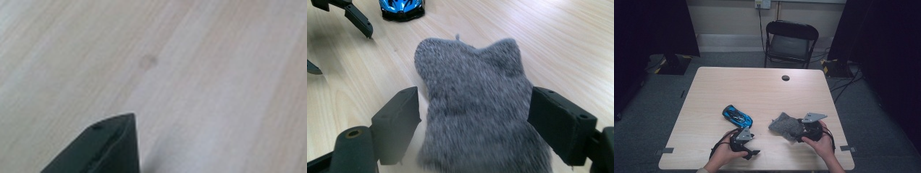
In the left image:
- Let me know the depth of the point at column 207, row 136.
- 116 mm
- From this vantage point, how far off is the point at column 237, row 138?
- 115 mm
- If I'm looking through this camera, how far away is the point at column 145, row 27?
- 143 mm
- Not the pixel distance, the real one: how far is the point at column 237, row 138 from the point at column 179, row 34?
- 45 mm
